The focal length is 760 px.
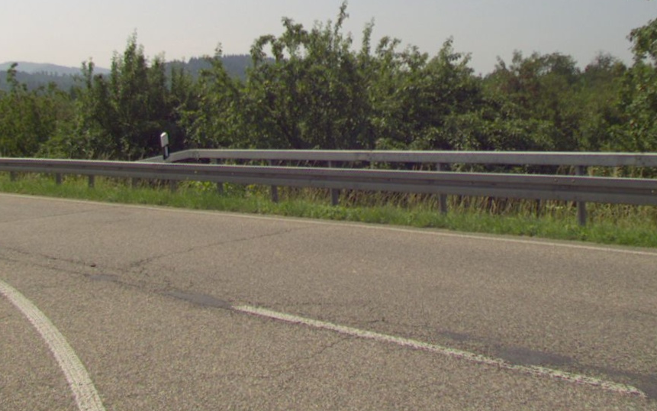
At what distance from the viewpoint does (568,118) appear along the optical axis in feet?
101

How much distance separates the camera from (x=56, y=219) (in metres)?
13.4

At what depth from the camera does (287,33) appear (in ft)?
55.4

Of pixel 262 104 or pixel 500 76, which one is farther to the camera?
pixel 500 76

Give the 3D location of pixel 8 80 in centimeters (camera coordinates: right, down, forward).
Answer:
(-1284, -485, 2992)

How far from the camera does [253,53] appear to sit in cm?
1653

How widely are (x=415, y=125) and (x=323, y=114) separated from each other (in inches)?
87.9

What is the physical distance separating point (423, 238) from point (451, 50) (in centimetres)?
1057

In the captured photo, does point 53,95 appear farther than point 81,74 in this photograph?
Yes

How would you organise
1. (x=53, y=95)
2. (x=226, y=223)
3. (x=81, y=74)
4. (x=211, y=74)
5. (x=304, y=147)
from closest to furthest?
1. (x=226, y=223)
2. (x=211, y=74)
3. (x=304, y=147)
4. (x=81, y=74)
5. (x=53, y=95)

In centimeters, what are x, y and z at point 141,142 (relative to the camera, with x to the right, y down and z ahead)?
(-564, -186, 2280)

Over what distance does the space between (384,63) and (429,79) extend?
10.8ft

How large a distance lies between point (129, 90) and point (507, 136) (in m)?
11.8

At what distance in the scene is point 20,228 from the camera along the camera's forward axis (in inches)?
481

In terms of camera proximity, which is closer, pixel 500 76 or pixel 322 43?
pixel 322 43

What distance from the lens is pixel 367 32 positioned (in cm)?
1977

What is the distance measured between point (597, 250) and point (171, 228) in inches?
242

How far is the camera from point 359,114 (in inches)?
680

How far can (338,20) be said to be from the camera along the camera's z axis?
67.6ft

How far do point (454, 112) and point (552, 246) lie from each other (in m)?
11.2

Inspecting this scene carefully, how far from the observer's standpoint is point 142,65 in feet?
76.7

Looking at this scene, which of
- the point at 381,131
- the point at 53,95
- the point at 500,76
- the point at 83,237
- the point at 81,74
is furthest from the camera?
the point at 500,76

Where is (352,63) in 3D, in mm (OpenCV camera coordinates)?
(577, -3266, 17782)
